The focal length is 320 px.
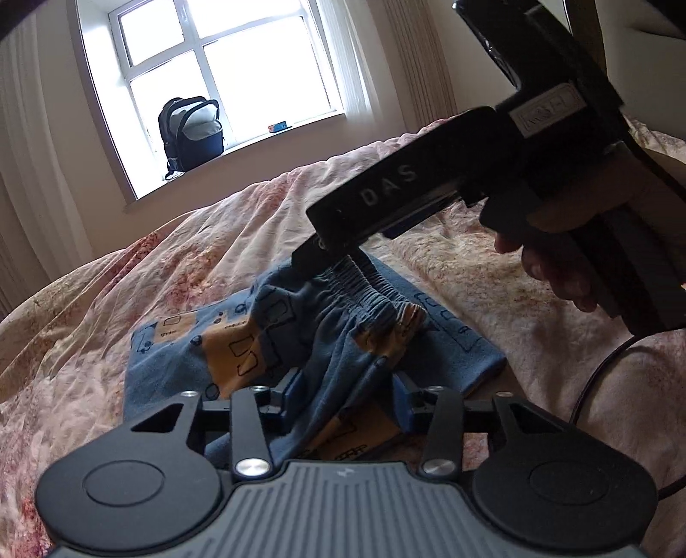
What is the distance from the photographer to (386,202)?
0.109 m

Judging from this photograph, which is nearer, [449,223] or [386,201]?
[386,201]

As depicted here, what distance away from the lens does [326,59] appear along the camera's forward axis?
1.788 m

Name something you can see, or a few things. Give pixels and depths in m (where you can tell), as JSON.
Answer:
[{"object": "gathered waistband", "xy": [365, 292], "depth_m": 0.189}, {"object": "dark backpack", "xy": [191, 133], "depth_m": 1.386}, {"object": "pants", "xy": [300, 344], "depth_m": 0.178}, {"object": "bright window", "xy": [240, 65]}, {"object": "dark cable", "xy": [592, 379]}]

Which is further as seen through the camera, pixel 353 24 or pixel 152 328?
pixel 353 24

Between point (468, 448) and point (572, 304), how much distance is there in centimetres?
12.0

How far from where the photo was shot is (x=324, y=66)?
1880 millimetres

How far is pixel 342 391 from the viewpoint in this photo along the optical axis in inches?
5.72

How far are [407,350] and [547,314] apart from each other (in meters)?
0.094

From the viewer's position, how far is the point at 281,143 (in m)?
1.499

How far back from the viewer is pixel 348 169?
480 millimetres

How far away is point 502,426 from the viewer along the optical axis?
2.87 inches

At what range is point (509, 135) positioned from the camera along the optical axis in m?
0.085

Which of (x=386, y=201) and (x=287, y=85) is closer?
(x=386, y=201)

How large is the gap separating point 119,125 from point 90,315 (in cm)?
165.1

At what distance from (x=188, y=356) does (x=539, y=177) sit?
0.203 meters

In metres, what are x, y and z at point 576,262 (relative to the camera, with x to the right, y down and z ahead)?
(0.094, -0.013, 0.105)

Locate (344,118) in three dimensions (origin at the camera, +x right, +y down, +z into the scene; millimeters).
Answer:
(-11, -960, 1537)
